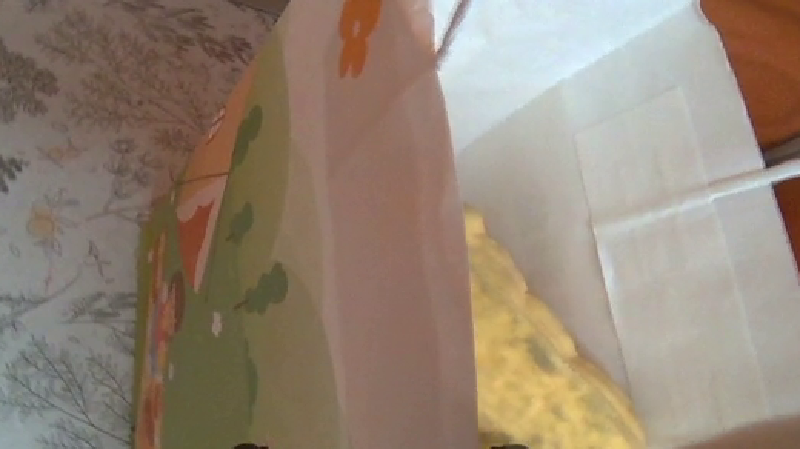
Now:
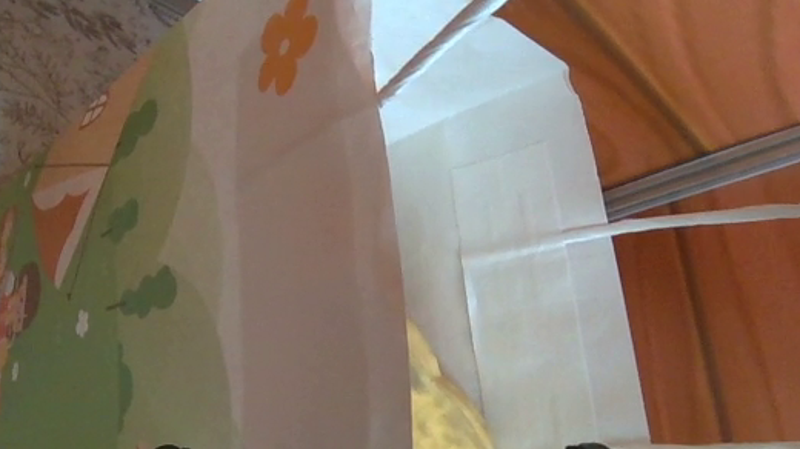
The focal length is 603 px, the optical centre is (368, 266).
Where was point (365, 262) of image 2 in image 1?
[444, 234]
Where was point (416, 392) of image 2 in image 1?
[545, 374]
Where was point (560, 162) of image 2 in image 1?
[699, 106]
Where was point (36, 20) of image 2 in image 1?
[176, 54]
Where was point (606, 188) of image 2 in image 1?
[795, 136]
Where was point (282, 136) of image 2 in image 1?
[363, 117]
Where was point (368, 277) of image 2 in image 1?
[448, 250]
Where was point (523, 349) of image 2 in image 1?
[672, 322]
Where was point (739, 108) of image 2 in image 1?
out of view
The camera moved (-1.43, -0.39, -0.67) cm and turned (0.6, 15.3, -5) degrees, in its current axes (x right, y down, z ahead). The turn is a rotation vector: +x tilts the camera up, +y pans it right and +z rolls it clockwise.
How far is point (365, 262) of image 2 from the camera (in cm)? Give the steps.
Match in image 1: (444, 234)
Lens distortion: small
With the camera's turn undone = (444, 234) rotated by (-0.6, -15.3, 5) degrees = (284, 240)
Disparity in x = 284 - 365 = -81 px
Pixels from centre = 284 - 368 = -84 px
Depth = (focal length · move right - pixels from centre · move ahead) / disparity = (603 · (-1.43) - (-84) · (-0.67)) / (-81) = (-862.29 - 56.28) / (-81) = -918.57 / (-81) = 11.3 cm
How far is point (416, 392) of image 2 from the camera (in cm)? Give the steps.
Match in image 1: (545, 374)
Lens distortion: small
With the camera's turn undone = (545, 374) rotated by (-0.6, -15.3, 5) degrees = (370, 384)
Disparity in x = 370 - 416 = -46 px
Pixels from centre = 370 - 368 = 2 px
Depth = (focal length · move right - pixels from centre · move ahead) / disparity = (603 · (-1.43) - 2 · (-0.67)) / (-46) = (-862.29 - (-1.34)) / (-46) = -860.95 / (-46) = 18.7 cm
